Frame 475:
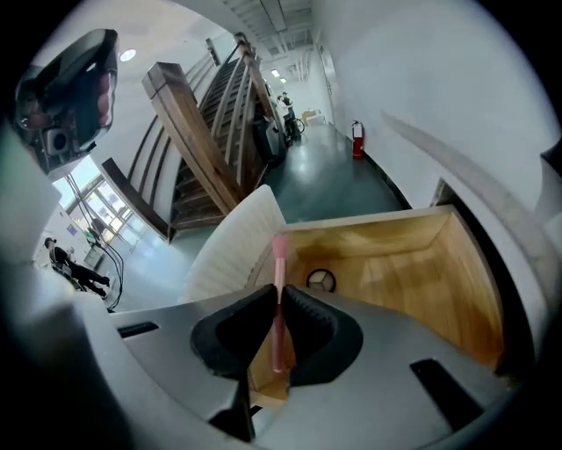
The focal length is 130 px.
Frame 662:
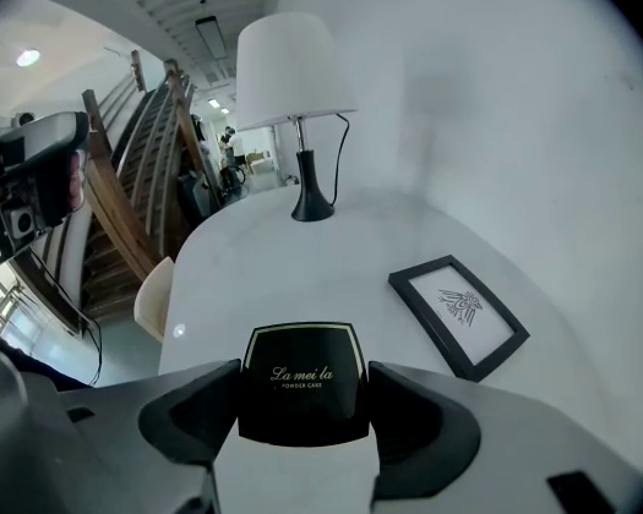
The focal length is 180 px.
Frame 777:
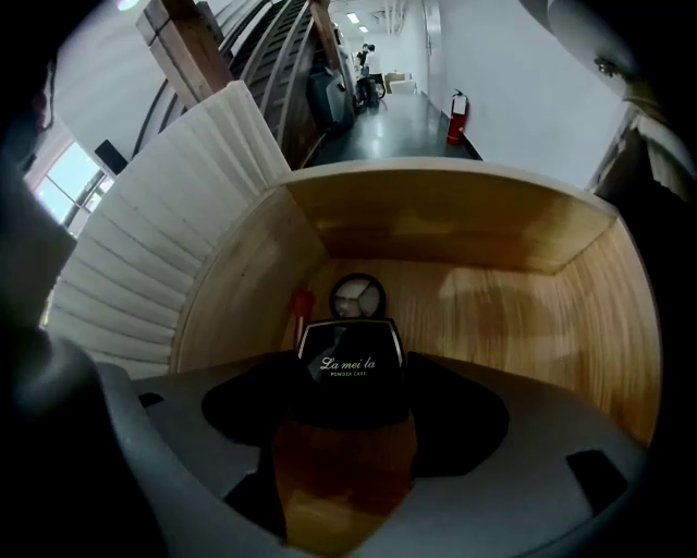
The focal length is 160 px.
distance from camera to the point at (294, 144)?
Roughly 1.01 metres

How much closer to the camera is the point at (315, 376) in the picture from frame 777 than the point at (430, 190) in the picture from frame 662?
0.30 metres

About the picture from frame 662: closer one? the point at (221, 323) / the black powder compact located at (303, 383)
The black powder compact located at (303, 383)

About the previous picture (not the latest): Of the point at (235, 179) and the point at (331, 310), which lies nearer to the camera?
The point at (331, 310)

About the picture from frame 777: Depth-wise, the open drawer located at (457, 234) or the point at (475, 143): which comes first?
The open drawer located at (457, 234)

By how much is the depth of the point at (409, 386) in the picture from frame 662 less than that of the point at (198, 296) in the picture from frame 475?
0.03 metres

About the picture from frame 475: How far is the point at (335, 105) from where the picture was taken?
Roughly 2.08 metres

